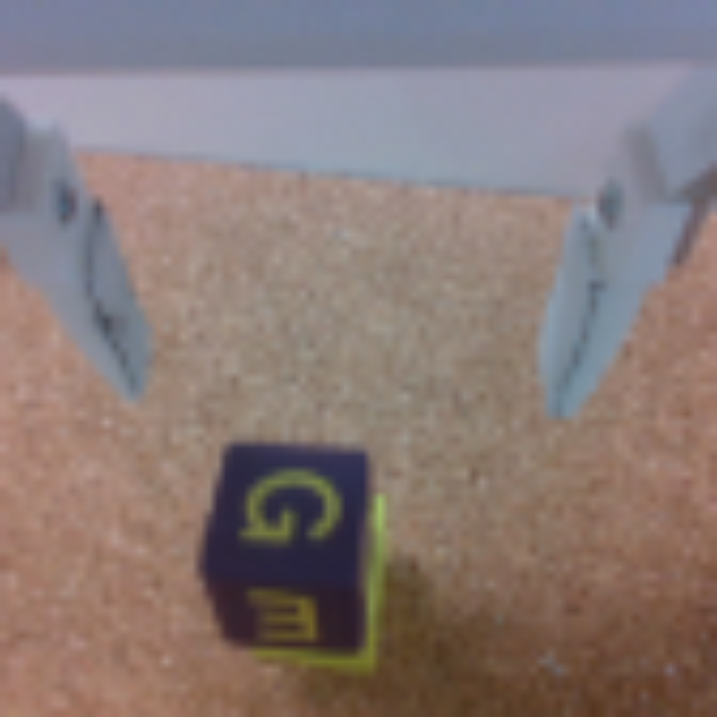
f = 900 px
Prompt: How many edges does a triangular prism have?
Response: Nine edges

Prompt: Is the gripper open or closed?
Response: The gripper is open, with its two fingers spread wide apart.

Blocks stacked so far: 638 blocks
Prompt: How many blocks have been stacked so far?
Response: 638 blocks

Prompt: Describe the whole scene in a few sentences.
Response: A dark purple block with yellow letters sits on top of something yellow-green, on a speckled tan surface. Two pale gripper fingers reach in from the left and right, spread apart. Behind them is a pale strip with a bluish-grey area above it.

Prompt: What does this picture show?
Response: It shows an open gripper over a speckled tan surface, with a dark purple lettered block resting on a yellow-green object.

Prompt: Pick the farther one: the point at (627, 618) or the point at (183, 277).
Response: point at (183, 277)

